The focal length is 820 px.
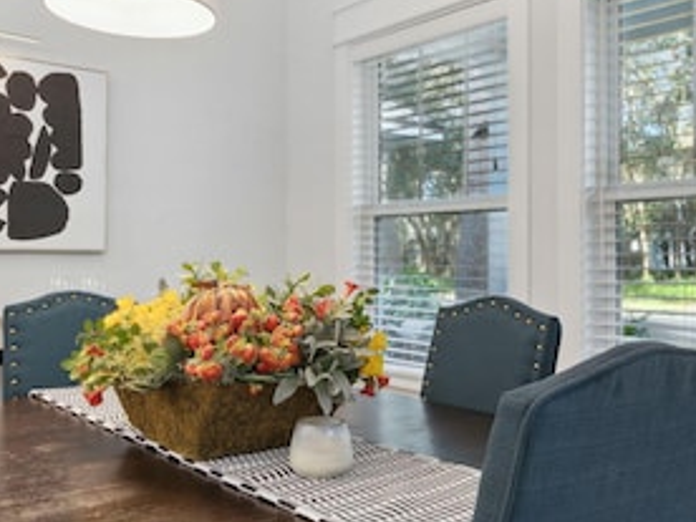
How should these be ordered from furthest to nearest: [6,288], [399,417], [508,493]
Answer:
1. [6,288]
2. [399,417]
3. [508,493]

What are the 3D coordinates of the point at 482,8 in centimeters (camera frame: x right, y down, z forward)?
(52, -97, 314)

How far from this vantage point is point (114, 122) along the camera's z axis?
3.54 meters

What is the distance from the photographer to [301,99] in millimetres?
4058

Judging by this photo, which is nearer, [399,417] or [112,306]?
[399,417]

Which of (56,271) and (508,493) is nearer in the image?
(508,493)

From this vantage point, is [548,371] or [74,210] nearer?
[548,371]

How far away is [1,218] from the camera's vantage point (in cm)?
318

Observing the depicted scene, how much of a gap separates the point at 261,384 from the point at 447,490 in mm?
386

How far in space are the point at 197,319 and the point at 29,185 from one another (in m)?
2.03

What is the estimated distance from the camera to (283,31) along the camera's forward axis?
4.15 meters

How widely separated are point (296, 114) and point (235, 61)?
389 millimetres

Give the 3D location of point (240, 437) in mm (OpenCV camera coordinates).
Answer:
(-206, 340, 1576)

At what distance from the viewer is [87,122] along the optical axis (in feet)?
11.2

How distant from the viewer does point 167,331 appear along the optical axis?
1.51 meters

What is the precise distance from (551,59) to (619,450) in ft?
7.25

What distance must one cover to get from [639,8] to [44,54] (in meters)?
2.29

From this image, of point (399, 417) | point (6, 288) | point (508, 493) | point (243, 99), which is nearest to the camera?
point (508, 493)

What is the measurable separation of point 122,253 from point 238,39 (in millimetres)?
1218

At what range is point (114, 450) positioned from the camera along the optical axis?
1671mm

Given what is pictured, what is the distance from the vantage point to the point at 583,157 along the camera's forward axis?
8.97ft

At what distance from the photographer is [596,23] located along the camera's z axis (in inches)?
108

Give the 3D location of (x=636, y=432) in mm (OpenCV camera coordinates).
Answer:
(314, 187, 889)
